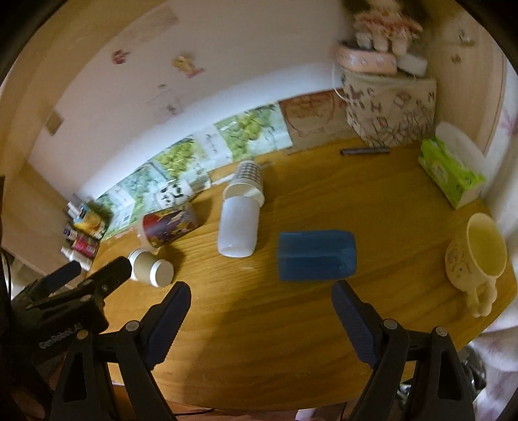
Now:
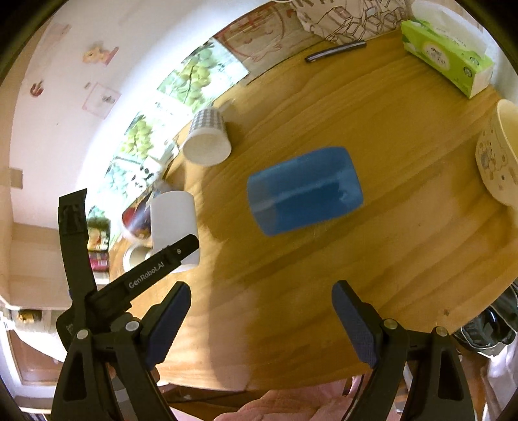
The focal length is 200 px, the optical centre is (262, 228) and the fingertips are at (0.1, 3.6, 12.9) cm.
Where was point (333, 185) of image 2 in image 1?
[337, 257]
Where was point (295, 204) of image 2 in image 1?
[306, 263]
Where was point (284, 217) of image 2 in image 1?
[298, 269]
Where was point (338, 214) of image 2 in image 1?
[335, 278]
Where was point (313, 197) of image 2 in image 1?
[322, 261]
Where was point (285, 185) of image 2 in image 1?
[303, 248]
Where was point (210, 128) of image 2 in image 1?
[254, 182]
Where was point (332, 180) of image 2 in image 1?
[337, 254]
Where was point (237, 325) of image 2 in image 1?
[223, 346]
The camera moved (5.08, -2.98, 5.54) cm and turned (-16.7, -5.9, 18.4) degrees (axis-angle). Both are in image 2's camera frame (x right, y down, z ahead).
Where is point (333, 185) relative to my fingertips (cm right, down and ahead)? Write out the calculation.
Match in image 1: (337, 257)
Lens distortion: too large to triangulate
Depth by eye: about 15.6 cm
Right of the camera: about 5.9 cm
Down from the camera: about -3.6 cm
Offset = (right, down, depth) - fingertips = (5.9, -3.6, 15.6) - (0.1, 3.6, 12.9) = (5.8, -7.2, 2.7) cm
Between the fingers? no
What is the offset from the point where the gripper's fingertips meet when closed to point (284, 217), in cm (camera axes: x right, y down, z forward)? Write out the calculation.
Match in image 1: (298, 269)
Lens distortion: small
Without the rotation = (298, 269) rotated by (16.7, 5.9, -18.4) degrees = (321, 194)
Disparity in x = 321 - 284 = 37 px
Pixels from centre = 321 - 262 = 59 px
Depth = (focal length * move right - pixels from centre * move ahead) / disparity = (200 * 5.08 - 59 * 5.54) / 37 = (1016 - 326.86) / 37 = 689.14 / 37 = 18.6 cm
Right of the camera = (x - centre x) * depth / focal length = (284 - 262) * 18.6 / 200 = 2.0 cm
Down from the camera = (y - centre y) * depth / focal length = (217 - 228) * 18.6 / 200 = -1.0 cm
Offset = (right, down, depth) - fingertips = (2.0, -1.0, 18.6) - (0.1, 3.6, 12.9) = (1.9, -4.6, 5.7) cm
Between the fingers? no
